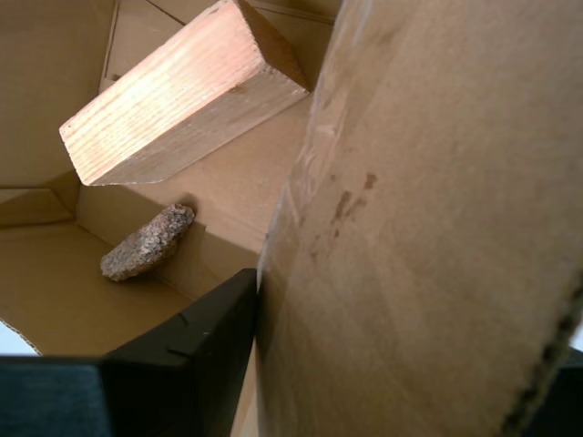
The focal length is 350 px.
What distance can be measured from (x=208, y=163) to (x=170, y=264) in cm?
8.5

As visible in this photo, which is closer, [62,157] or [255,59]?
[255,59]

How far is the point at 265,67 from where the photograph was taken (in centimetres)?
17.3

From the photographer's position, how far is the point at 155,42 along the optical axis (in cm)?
25.9

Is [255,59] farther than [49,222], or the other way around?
[49,222]

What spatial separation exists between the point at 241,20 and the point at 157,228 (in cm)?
14.8

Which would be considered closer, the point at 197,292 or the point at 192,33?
the point at 192,33

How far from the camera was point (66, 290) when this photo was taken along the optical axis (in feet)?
0.738

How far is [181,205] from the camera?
0.259 m

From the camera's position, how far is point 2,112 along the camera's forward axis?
0.232 m

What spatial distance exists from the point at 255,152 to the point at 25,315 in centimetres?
16.6

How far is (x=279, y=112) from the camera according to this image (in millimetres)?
236

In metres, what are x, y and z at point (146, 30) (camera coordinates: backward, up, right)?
(-0.261, 0.141, -0.114)

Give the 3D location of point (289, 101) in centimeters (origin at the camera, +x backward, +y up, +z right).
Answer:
(-22.6, 7.6, -0.6)

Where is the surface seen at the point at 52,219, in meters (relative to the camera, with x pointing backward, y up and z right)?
(-0.286, 0.000, -0.201)

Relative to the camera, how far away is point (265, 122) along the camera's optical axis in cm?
24.0

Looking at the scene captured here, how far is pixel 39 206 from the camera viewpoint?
0.273m

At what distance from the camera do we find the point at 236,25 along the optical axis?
168 mm

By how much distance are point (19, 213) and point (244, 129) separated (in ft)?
0.601

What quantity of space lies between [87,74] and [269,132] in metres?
0.156

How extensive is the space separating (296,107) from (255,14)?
6.3cm
